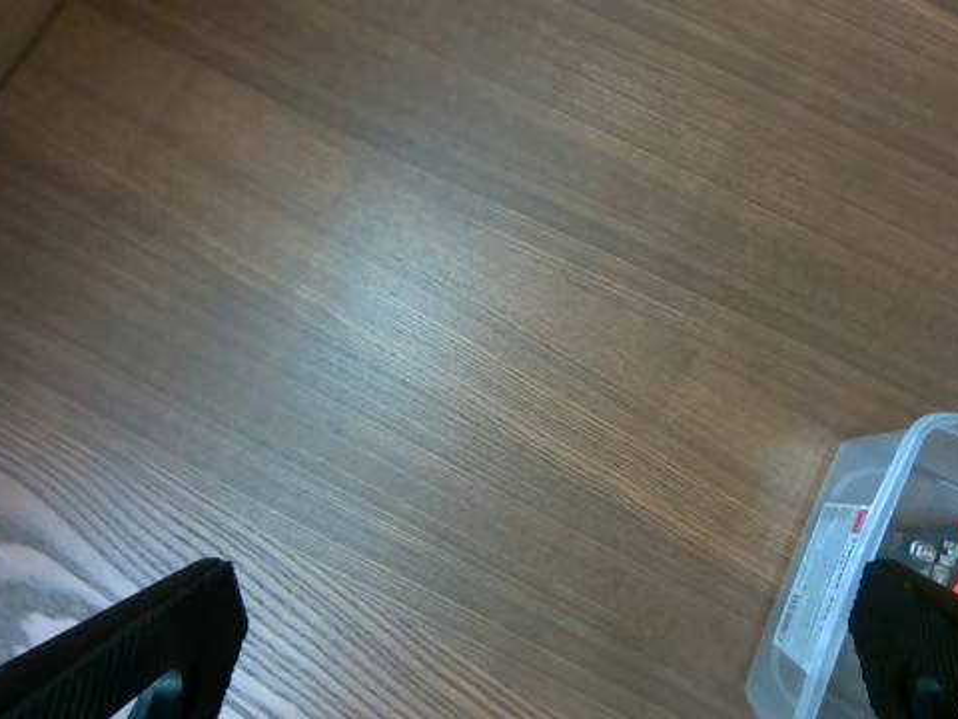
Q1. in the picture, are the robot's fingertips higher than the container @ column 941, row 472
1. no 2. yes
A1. 1.

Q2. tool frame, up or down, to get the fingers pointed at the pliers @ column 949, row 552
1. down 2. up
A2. 1.

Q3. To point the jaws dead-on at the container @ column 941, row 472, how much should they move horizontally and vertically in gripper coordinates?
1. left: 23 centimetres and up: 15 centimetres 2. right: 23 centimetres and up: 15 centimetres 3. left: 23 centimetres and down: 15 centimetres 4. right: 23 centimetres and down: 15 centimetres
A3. 4.

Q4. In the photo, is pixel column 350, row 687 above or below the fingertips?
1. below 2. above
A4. 1.

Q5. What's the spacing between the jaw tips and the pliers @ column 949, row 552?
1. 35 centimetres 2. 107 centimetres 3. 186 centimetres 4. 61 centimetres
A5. 1.

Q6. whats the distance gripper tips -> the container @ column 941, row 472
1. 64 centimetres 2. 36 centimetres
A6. 2.

